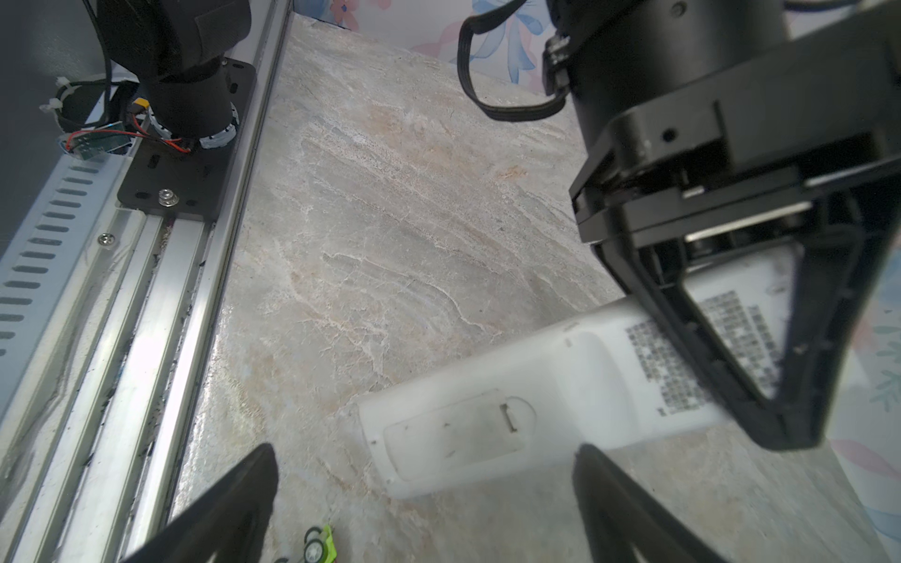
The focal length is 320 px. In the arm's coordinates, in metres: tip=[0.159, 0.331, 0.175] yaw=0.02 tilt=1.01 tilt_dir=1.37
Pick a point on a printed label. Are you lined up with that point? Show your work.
Printed label: pixel (678, 365)
Going straight down, the gripper lands at: (381, 463)
Error right in the image ~ 0.084 m
Error up in the image ~ 0.025 m
Image right, in the arm's axes = (cos(yaw), sin(yaw)) = (cos(0.02), sin(0.02)) = (1.000, 0.020)
Image up, in the arm's axes = (-sin(yaw), cos(yaw)) = (-0.020, 1.000)
Move = error right * image right + error up * image up = 0.084 * (1.000, 0.020) + 0.025 * (-0.020, 1.000) = (0.084, 0.027) m
New position = tip + move = (0.159, 0.331) + (0.084, 0.027) = (0.243, 0.358) m
Length of the move = sqrt(0.084**2 + 0.027**2) = 0.088 m
Lined up (within 0.02 m)? 0.088 >= 0.02, so no
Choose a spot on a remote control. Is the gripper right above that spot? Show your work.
Remote control: pixel (488, 428)
Going straight down, the gripper lands at: (381, 463)
Error right in the image ~ 0.035 m
Error up in the image ~ 0.010 m
Image right, in the arm's axes = (cos(yaw), sin(yaw)) = (cos(0.02), sin(0.02)) = (1.000, 0.020)
Image up, in the arm's axes = (-sin(yaw), cos(yaw)) = (-0.020, 1.000)
Move = error right * image right + error up * image up = 0.035 * (1.000, 0.020) + 0.010 * (-0.020, 1.000) = (0.035, 0.011) m
New position = tip + move = (0.159, 0.331) + (0.035, 0.011) = (0.194, 0.342) m
Length of the move = sqrt(0.035**2 + 0.011**2) = 0.037 m
Lined up (within 0.02 m)? 0.037 >= 0.02, so no
